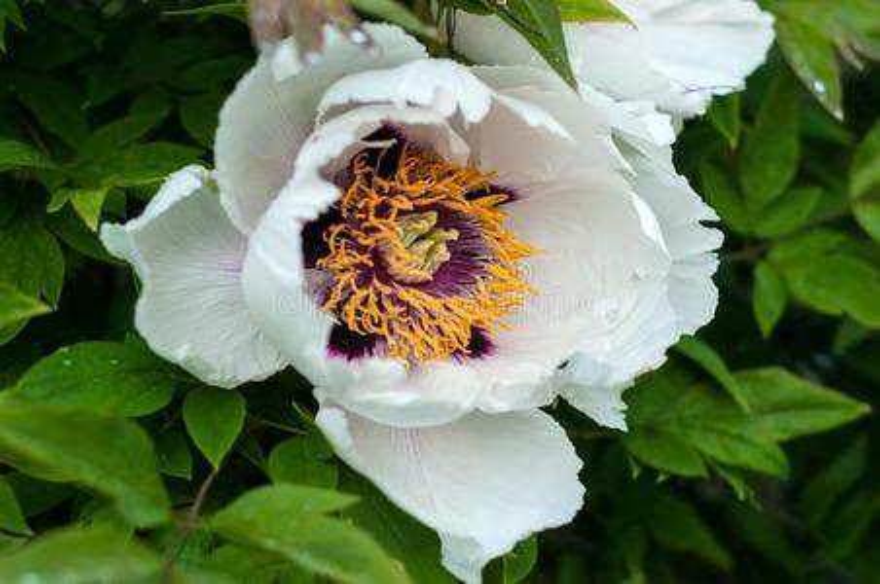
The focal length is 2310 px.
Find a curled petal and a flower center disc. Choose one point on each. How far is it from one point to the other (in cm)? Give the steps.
Curled petal: at (193, 283), depth ≈ 62.1 cm
Flower center disc: at (421, 254), depth ≈ 66.3 cm
Difference across the image ≈ 6.2 cm
Depth difference = 66.3 - 62.1 = 4.2 cm
Total distance = √(difference across the image² + depth difference²) = √(6.2² + 4.2²) = 7.5 cm
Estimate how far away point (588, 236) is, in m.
0.671
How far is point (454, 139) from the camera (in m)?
0.643
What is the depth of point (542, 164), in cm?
66.0
